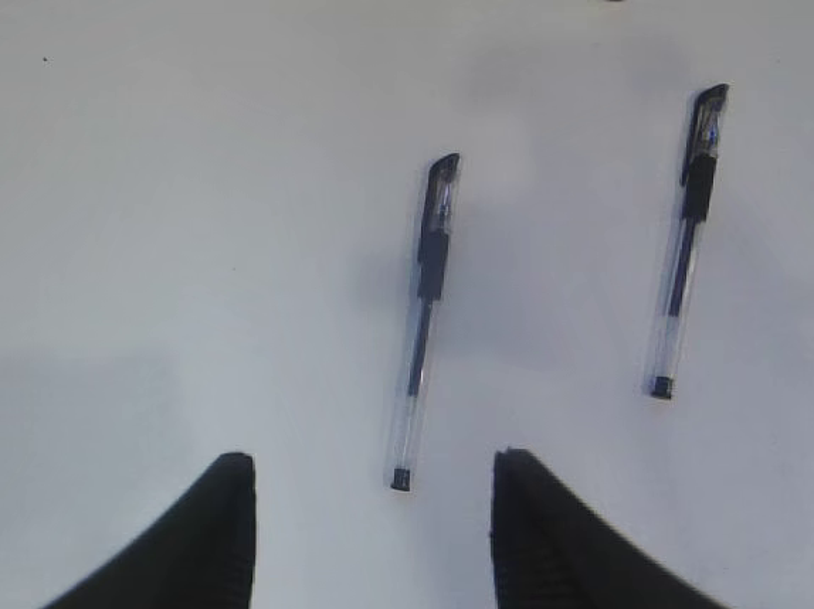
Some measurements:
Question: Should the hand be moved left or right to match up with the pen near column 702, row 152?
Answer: Right, judging by the image.

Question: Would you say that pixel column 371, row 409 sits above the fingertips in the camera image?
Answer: Yes.

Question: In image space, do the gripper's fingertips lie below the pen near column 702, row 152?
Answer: Yes.

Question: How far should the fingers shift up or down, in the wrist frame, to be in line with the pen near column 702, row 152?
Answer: I'd say 2.8 centimeters up.

